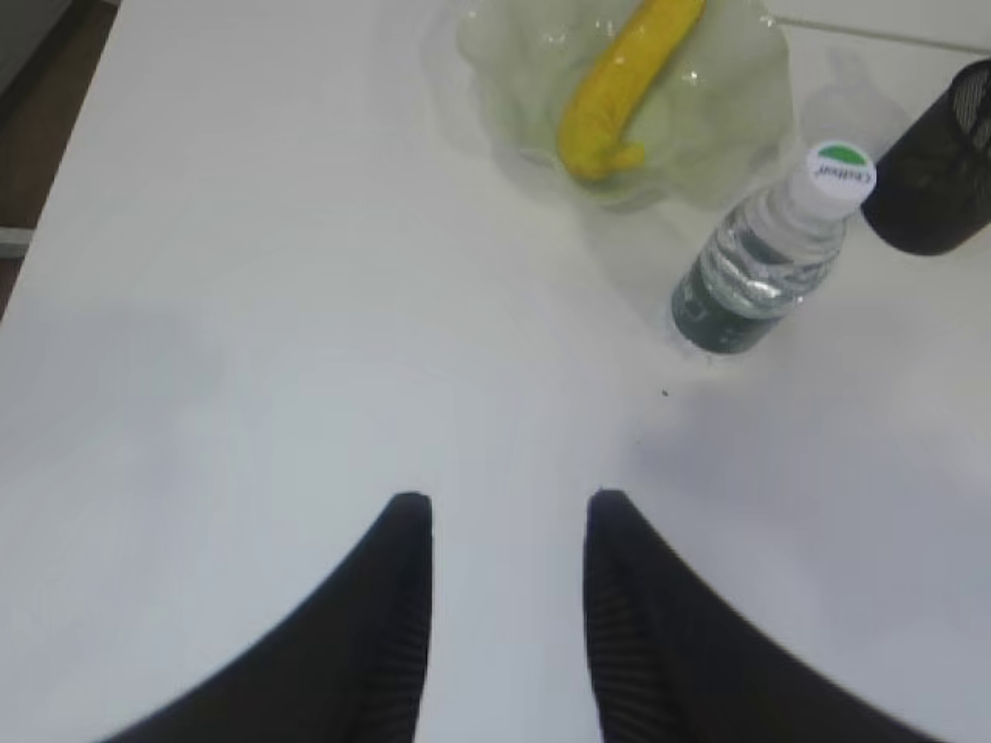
Query: narrower than 6 in, the bottle?
Result: Yep
Query: Quick one: depth of the bottle? Tell me briefly.
Result: It's about 14.3 in away.
